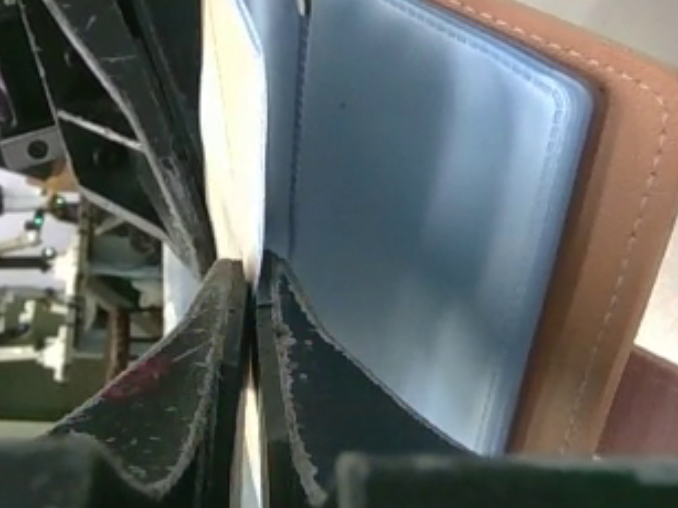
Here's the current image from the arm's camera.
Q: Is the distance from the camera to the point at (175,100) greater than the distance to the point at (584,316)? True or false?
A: true
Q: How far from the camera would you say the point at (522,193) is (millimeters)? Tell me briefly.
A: The depth is 116 mm.
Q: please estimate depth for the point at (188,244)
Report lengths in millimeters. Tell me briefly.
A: Depth: 186 mm.
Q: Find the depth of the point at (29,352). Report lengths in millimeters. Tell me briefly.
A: Roughly 3428 mm.
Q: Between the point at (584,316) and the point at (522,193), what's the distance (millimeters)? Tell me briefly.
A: About 18 mm, straight-line.
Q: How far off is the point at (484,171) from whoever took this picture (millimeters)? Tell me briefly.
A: I'd say 121 mm.
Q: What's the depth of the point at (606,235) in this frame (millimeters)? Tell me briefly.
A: 110 mm from the camera.
